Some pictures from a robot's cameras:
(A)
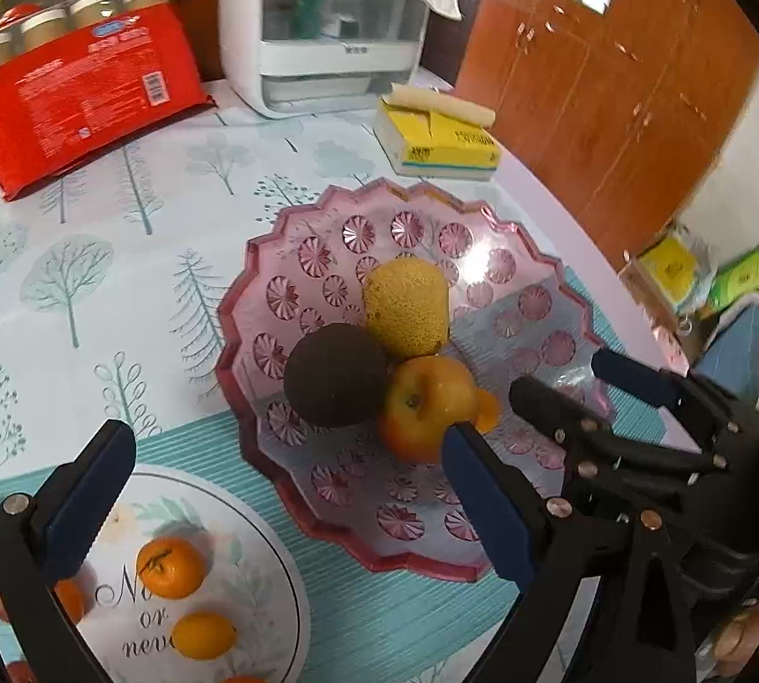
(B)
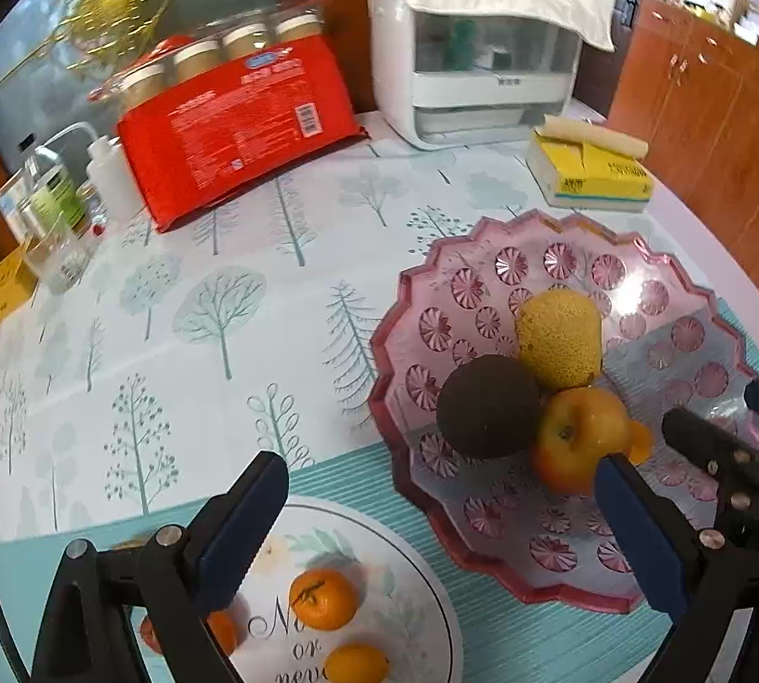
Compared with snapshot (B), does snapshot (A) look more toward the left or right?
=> right
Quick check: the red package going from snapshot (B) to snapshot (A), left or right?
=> left
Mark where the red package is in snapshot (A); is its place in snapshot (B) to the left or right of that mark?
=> right
